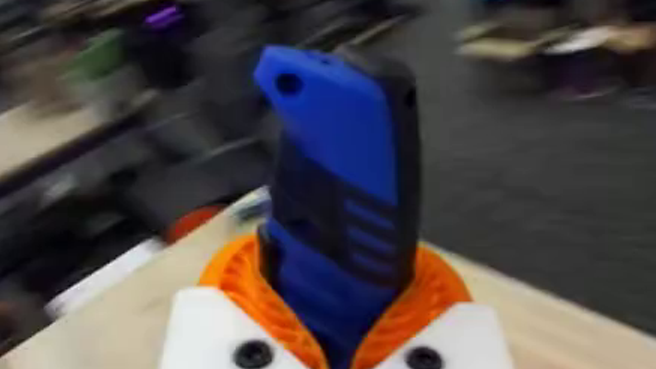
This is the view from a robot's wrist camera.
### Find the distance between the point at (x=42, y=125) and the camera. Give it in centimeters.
218.0

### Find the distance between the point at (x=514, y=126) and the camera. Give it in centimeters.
300.2

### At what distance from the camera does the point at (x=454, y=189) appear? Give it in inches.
103.9

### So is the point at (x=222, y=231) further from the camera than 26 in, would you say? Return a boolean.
True

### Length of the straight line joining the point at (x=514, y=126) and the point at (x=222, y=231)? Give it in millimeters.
2347

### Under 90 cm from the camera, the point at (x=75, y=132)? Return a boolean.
False

